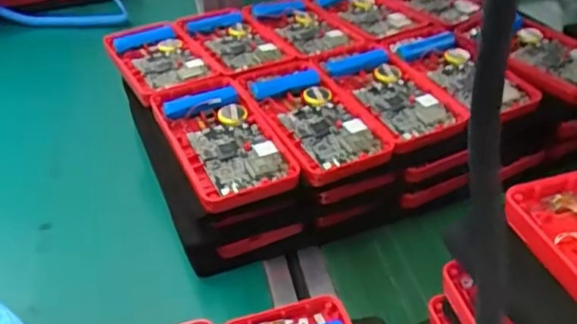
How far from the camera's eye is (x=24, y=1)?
0.760 m

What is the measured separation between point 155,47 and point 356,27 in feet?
0.543

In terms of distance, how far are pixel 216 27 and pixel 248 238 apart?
19.7 centimetres

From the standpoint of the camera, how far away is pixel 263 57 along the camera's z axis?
1.507 ft

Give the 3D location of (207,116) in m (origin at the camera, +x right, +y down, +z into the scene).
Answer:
(-0.054, -0.031, 0.397)

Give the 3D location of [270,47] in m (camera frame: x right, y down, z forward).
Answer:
(-0.014, -0.092, 0.473)

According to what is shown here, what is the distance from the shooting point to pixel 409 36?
1.550 ft

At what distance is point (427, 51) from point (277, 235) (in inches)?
7.52

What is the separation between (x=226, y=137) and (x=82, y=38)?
46.7cm

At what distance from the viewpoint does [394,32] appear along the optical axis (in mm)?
476

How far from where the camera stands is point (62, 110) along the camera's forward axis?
0.892m

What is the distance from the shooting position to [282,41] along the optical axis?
19.00 inches

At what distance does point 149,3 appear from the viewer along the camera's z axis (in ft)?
2.477

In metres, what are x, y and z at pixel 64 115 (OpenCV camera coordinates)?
(-0.337, -0.070, 0.893)

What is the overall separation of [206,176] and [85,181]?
680mm

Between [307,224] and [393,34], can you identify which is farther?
[393,34]

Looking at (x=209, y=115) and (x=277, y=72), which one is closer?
(x=209, y=115)

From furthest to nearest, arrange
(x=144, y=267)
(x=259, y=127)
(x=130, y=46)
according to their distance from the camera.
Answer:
(x=144, y=267) > (x=130, y=46) > (x=259, y=127)

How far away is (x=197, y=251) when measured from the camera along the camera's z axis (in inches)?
14.57

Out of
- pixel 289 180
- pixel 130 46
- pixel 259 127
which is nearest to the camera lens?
pixel 289 180

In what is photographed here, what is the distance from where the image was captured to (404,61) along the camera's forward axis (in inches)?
17.54

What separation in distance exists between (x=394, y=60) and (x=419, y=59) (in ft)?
0.079

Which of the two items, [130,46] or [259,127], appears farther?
[130,46]
